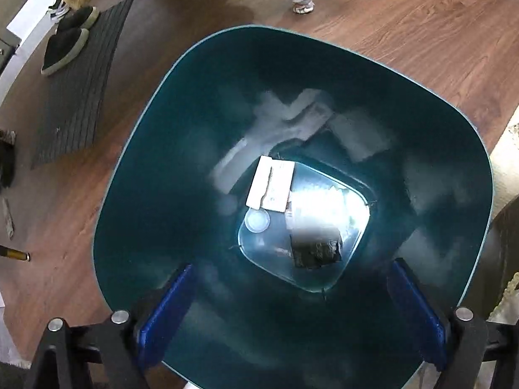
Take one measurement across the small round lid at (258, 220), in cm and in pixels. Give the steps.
Real size ≈ 4.1 cm
Edge pixels: (244, 218), (269, 223)
Size in the image = √((269 - 244)² + (223 - 218)²) = 25 px
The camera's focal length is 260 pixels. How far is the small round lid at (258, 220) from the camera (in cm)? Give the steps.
Depth = focal length · real size / size in the image = 260 · 4.1 / 25 = 42.6 cm
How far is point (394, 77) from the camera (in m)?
0.135
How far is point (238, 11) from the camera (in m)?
0.488
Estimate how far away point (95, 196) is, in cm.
46.7
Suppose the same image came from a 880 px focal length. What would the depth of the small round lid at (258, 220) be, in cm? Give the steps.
Depth = focal length · real size / size in the image = 880 · 4.1 / 25 = 144.3 cm
